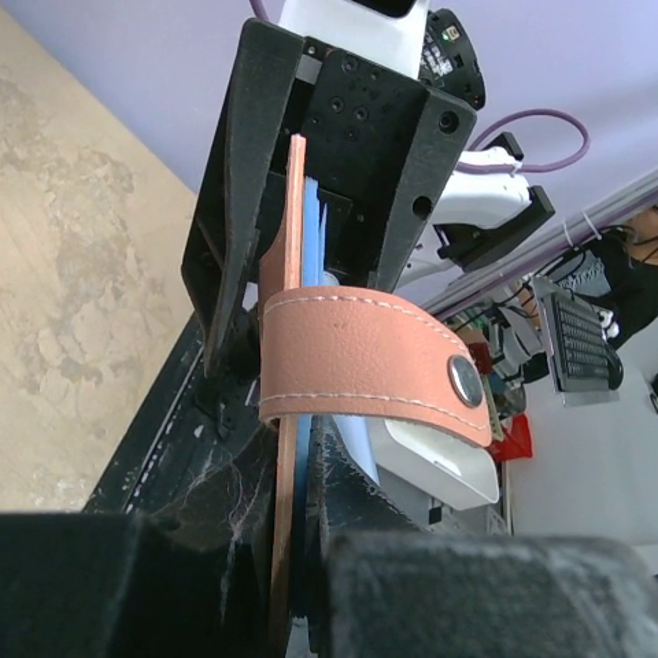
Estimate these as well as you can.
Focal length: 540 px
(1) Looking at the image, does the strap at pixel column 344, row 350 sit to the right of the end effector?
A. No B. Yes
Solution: B. Yes
